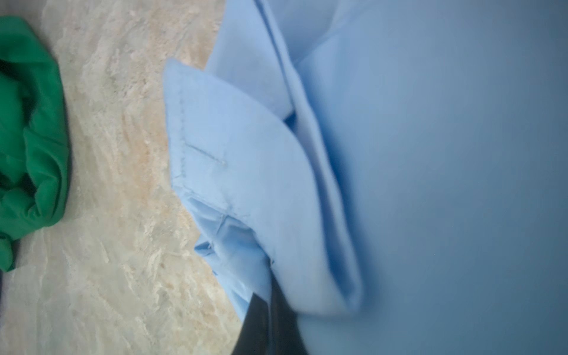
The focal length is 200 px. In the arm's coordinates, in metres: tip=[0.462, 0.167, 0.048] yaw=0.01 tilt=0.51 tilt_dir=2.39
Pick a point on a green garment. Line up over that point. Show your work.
Green garment: at (34, 142)
Where the gripper would land: (287, 256)
Offset right in the image ~ -0.226 m
Offset up in the image ~ 0.070 m
Image right, in the arm's axes = (cos(yaw), sin(yaw)) = (cos(0.01), sin(0.01)) = (1.000, 0.010)
Image up, in the arm's axes = (-sin(yaw), cos(yaw)) = (-0.010, 1.000)
Move = offset right * image right + offset up * image up = -0.226 * (1.000, 0.010) + 0.070 * (-0.010, 1.000) = (-0.227, 0.068) m
Goal = tip + move = (0.462, 0.167) + (-0.227, 0.068) = (0.235, 0.235) m
Distance to move = sqrt((-0.227)**2 + 0.068**2) = 0.237 m
Lined up already (within 0.02 m)? 0.237 >= 0.02, so no
